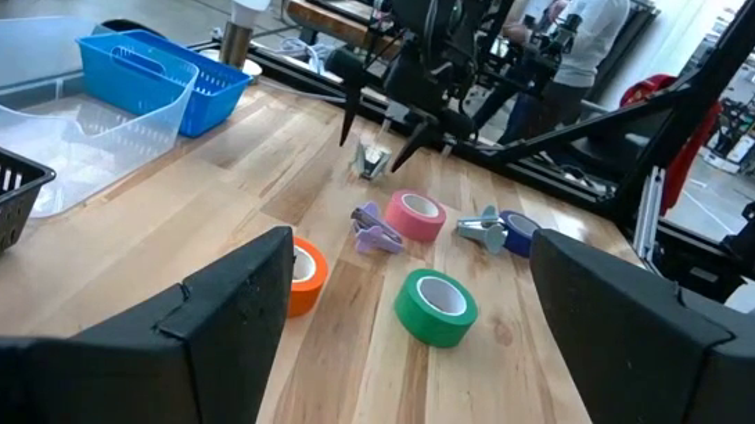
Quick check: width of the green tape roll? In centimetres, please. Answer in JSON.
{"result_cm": 6.0}
